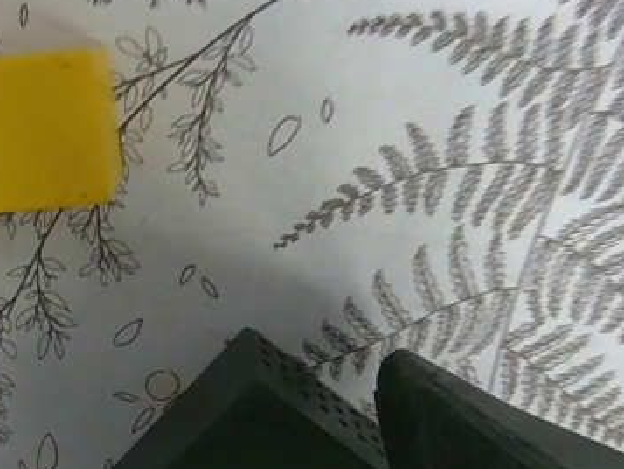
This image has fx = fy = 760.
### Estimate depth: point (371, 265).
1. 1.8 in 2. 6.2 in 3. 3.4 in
2. 6.2 in

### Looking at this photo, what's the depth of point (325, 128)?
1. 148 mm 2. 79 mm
1. 148 mm

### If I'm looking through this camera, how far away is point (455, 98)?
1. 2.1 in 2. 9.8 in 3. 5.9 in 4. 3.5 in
3. 5.9 in

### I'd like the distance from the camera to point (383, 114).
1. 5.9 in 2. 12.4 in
1. 5.9 in

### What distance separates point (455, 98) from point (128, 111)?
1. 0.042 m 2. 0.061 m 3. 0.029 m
2. 0.061 m

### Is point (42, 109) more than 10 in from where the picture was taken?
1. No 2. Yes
1. No

